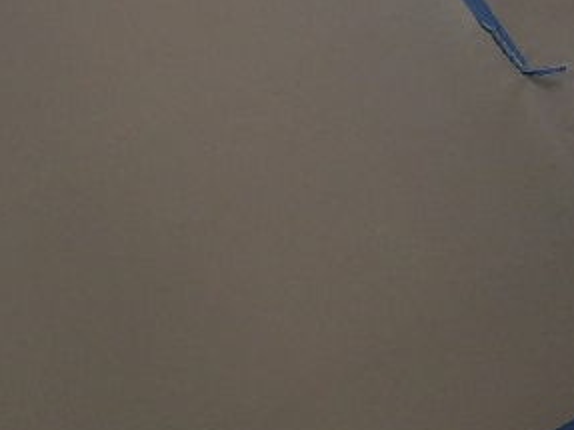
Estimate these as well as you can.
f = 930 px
distance from pixel (193, 275) to pixel (163, 361)? [mm] Roughly is fine. Number only.
Answer: 46
Where along the depth axis is pixel (163, 361), counting from the camera? [mm] Roughly is fine. Number only.
Answer: 472
I want to know how far pixel (461, 427) is from the camera. [mm] Roughly is fine. Number only.
Answer: 461
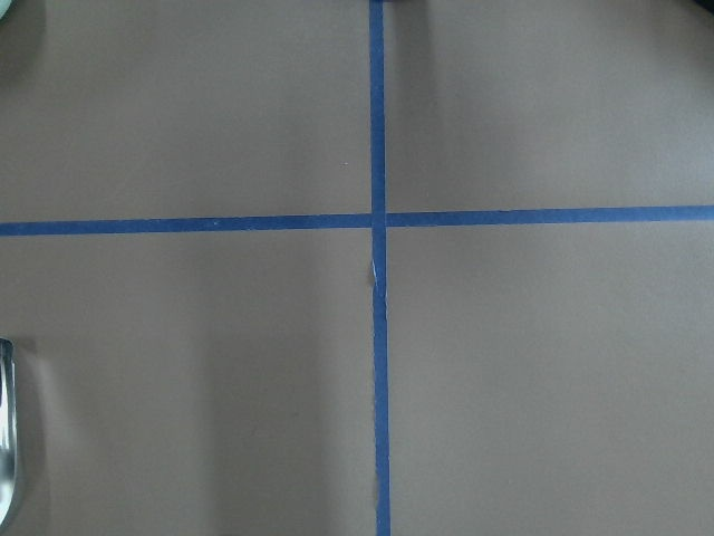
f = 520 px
distance from pixel (438, 451) to pixel (156, 372)? [mm] Roughly is fine. Number only.
Answer: 211
Where along the depth axis is pixel (46, 514), counting from the camera? [mm] Roughly is fine. Number only.
Answer: 380
I want to know how far pixel (438, 451) is from the camera. [mm] Roughly is fine. Number only.
Answer: 365
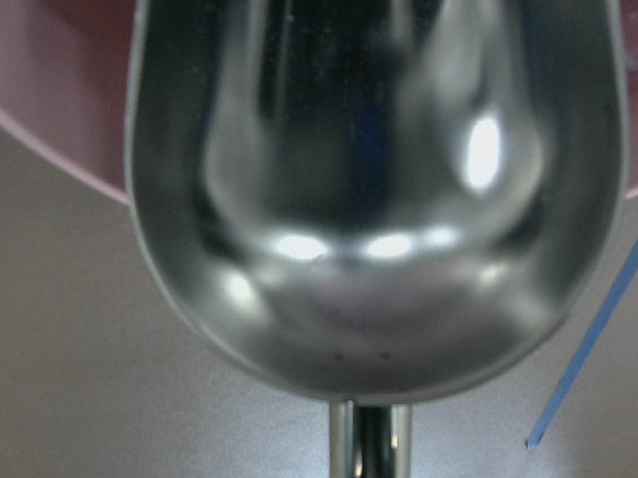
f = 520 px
distance from pixel (10, 453) to pixel (198, 449)? [mm] Roughly is fine. Number only.
Answer: 102
Where along the depth axis is pixel (482, 269), counting from the camera? [mm] Roughly is fine. Number only.
Answer: 107
I want to know how far pixel (277, 180) is from the camera. [mm] Roughly is fine. Number only.
Answer: 105
